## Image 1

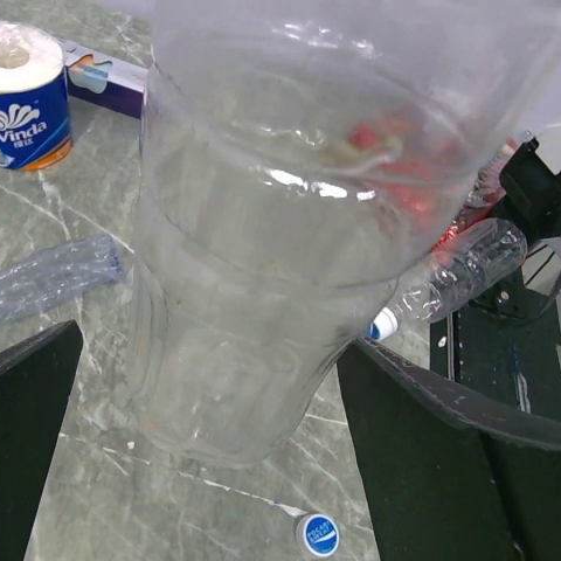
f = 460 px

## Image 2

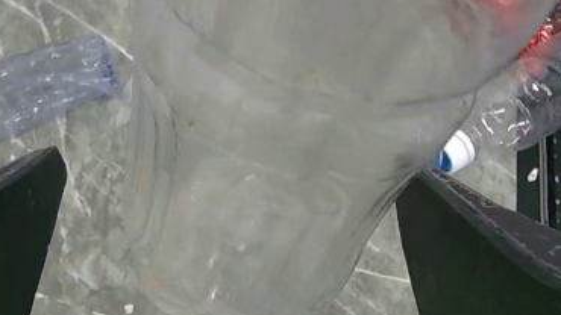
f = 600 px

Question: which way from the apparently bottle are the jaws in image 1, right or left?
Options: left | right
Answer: right

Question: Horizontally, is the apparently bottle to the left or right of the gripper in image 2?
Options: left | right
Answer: left

